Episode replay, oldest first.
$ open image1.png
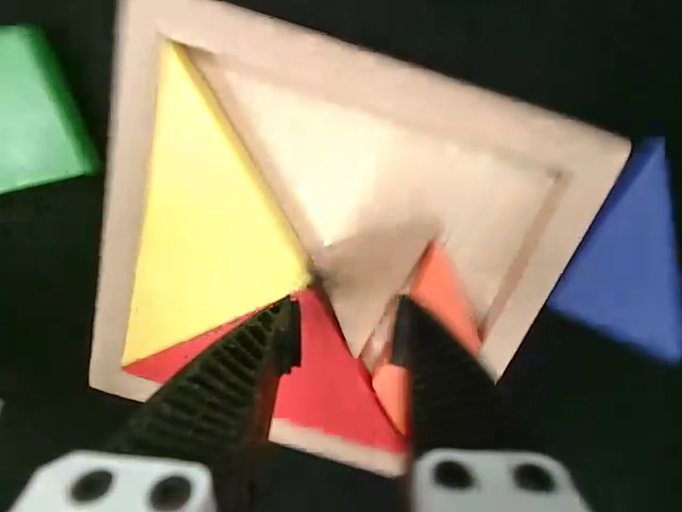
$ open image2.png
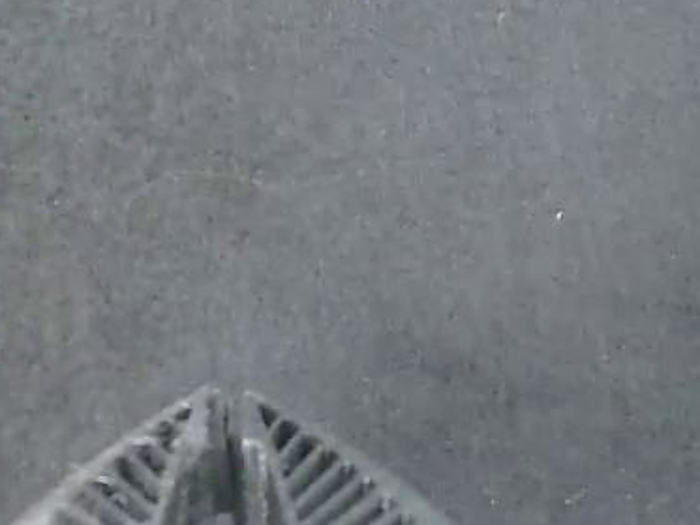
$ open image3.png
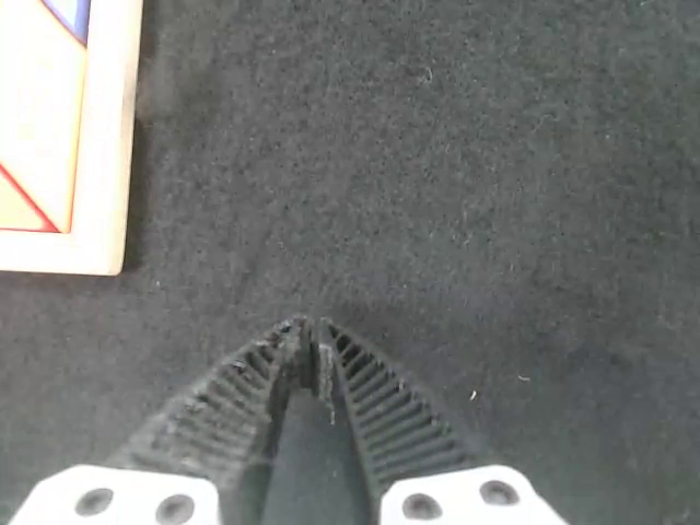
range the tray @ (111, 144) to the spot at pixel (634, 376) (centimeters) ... 16
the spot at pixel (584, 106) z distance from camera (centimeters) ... 14
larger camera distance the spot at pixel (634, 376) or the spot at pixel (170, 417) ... spot at pixel (634, 376)
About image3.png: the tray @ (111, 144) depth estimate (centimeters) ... 13
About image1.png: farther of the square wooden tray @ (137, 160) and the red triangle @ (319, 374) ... red triangle
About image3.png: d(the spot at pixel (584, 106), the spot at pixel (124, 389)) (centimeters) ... 15
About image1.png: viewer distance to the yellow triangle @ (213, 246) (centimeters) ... 14
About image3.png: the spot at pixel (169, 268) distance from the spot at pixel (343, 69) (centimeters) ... 7
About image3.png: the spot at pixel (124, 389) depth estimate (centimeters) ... 13
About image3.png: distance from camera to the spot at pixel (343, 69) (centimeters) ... 14
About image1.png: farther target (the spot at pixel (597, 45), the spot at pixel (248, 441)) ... spot at pixel (597, 45)
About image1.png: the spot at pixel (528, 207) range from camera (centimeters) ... 13
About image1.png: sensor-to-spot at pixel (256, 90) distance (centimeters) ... 12
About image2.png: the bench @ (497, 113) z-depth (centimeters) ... 19
